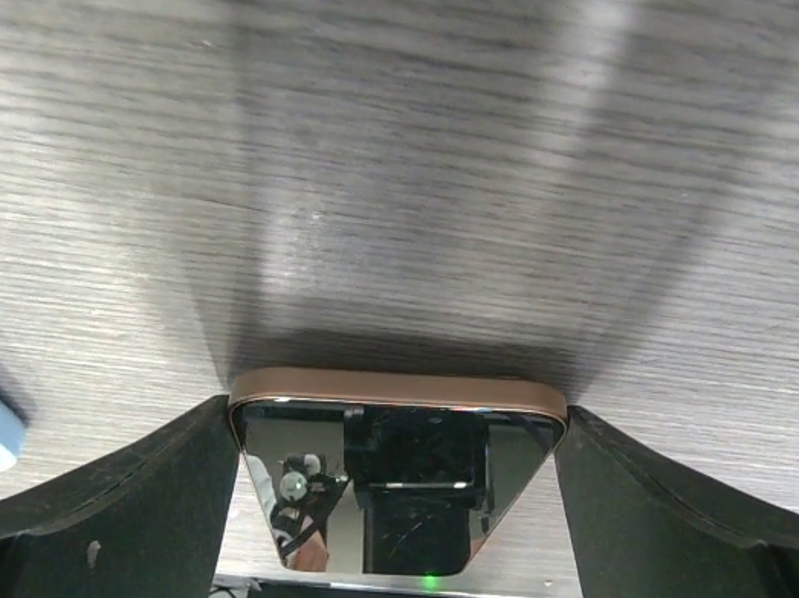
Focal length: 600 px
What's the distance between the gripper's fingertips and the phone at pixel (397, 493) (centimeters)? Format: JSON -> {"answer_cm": 2}
